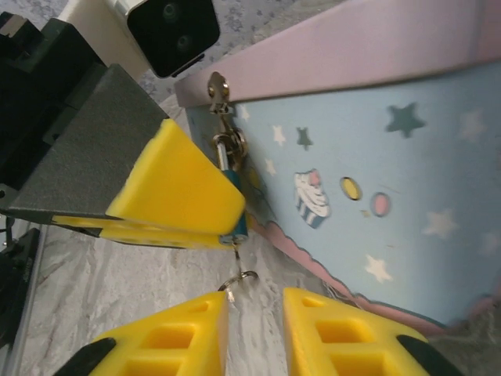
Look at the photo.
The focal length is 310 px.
Determine if the silver shackle @ column 222, row 159 is positioned left of the end effector. (yes/no)
yes
Still short of the silver shackle @ column 222, row 159 after the jaws advance 1 in straight ahead? (yes/no)
yes
